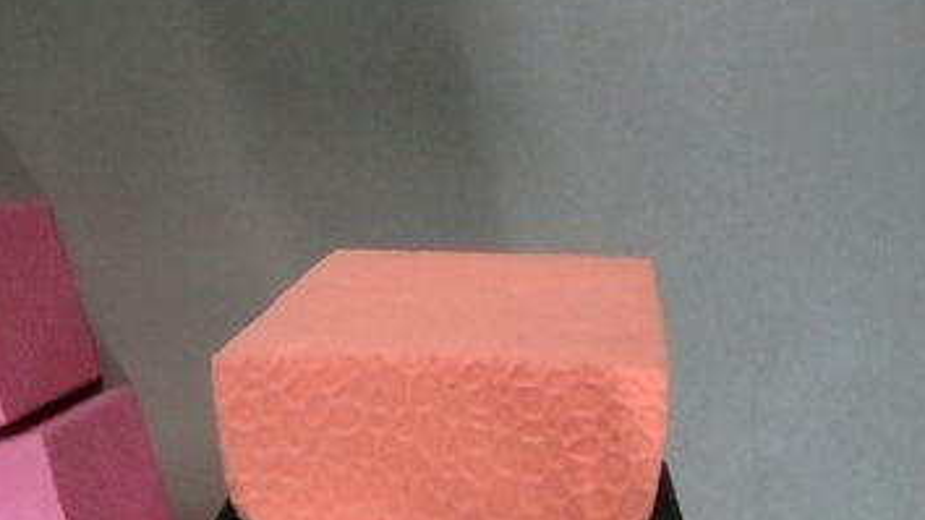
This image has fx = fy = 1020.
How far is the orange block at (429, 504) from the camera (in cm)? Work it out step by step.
Real size ≈ 5.3 cm
Edge pixels: (236, 504), (651, 504)
Size in pixels = 651 - 236 = 415 px
Distance from the camera = focal length × real size / size in pixels = 1020 × 5.3 / 415 = 13.0 cm
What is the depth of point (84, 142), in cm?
33.3
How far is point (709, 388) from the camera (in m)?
0.321
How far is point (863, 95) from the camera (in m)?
0.320
